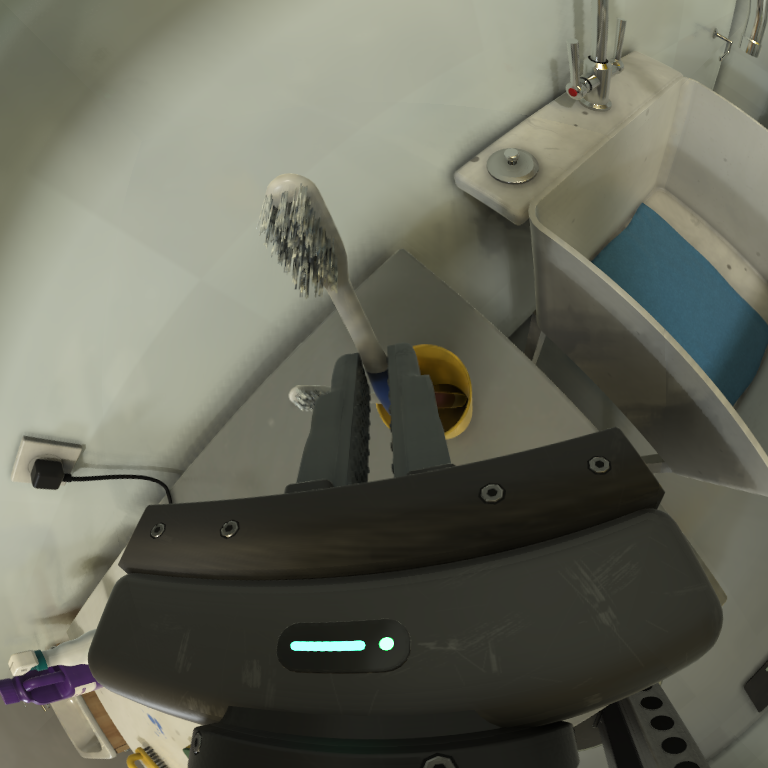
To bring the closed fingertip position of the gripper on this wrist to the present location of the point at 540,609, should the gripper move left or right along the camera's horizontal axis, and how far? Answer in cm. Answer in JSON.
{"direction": "right", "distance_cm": 2.3}

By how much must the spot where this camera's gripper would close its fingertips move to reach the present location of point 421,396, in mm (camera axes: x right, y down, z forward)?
(14, 10, -43)

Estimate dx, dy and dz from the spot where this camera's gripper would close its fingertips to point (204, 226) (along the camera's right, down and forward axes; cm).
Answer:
(-15.6, -13.2, 11.6)

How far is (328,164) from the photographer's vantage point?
0.986 feet

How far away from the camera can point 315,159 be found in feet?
0.943

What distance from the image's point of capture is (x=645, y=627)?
0.030 meters

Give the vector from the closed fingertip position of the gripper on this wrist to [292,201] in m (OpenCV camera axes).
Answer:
(-0.018, -0.034, -0.083)

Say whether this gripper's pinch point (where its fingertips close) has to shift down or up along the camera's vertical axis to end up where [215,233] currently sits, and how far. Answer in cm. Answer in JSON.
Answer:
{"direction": "up", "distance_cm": 13.0}

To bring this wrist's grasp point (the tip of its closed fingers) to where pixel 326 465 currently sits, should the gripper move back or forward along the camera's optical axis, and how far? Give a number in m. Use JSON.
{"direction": "back", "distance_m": 0.061}

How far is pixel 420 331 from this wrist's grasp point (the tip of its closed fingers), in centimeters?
24.0

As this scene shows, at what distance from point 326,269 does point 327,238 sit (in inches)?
0.40

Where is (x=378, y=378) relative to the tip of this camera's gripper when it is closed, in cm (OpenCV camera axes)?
(0.0, 0.4, 0.2)

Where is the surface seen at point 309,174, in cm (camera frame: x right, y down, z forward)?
(-7.1, -20.0, 29.7)

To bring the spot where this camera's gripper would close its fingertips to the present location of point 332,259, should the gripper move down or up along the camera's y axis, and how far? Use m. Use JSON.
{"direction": "up", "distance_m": 0.025}

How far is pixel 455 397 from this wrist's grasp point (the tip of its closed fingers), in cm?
18.7

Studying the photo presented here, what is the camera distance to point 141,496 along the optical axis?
479mm

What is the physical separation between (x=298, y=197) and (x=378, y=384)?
0.103m

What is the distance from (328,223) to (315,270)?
0.012 m

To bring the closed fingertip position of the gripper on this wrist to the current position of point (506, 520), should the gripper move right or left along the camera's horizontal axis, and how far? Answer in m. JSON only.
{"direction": "right", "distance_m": 0.022}

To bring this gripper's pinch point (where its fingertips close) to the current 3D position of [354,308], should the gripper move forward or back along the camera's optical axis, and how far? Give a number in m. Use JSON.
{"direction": "back", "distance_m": 0.042}
